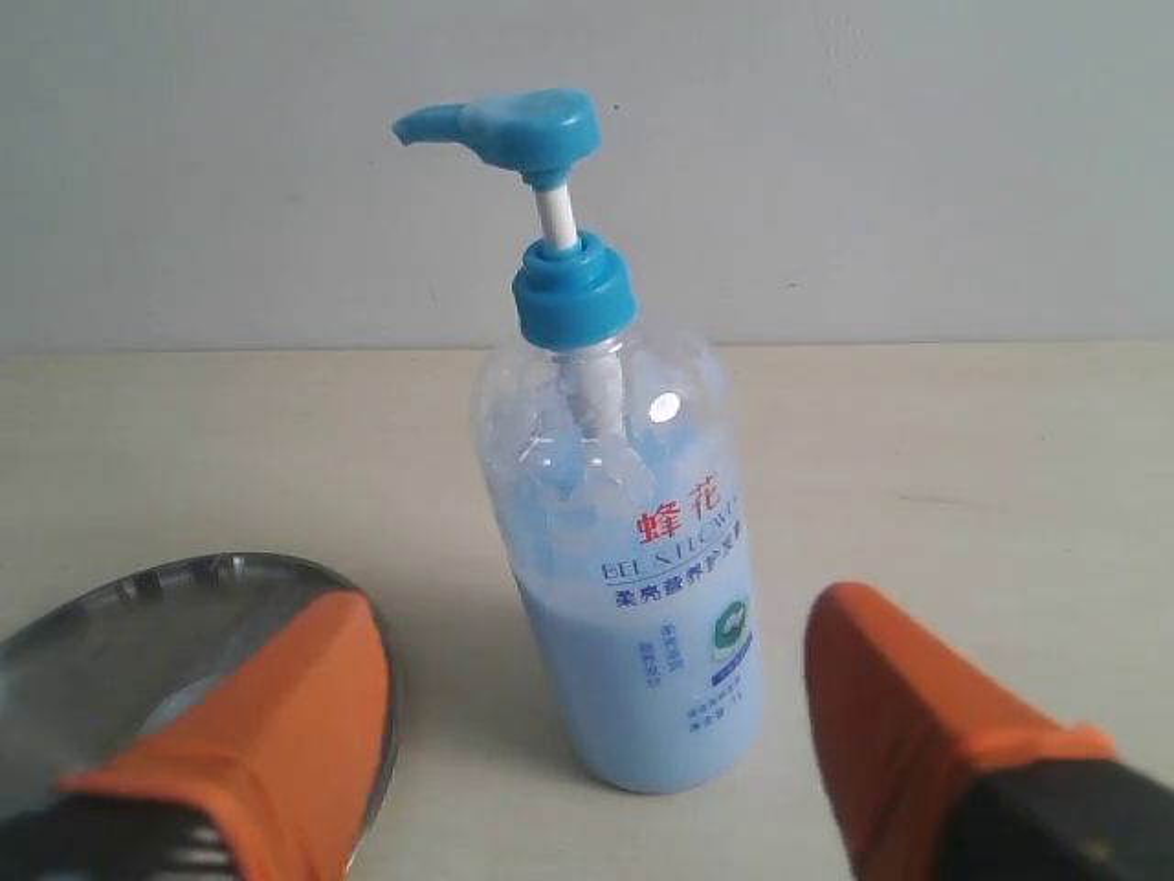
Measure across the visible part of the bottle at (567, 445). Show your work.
Real size: about 8.2 cm
Opposite edges: (481, 468), (729, 404)
Size in pixels = sqrt((729 - 481)^2 + (468 - 404)^2) = 256 px
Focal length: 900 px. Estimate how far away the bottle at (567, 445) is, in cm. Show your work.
Depth = focal length * real size / size in pixels = 900 * 8.2 / 256 = 28.8 cm
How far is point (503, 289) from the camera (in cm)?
61.3
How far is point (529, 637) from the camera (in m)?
0.429
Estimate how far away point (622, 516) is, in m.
0.269
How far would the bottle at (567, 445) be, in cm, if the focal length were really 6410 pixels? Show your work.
Depth = focal length * real size / size in pixels = 6410 * 8.2 / 256 = 205.3 cm
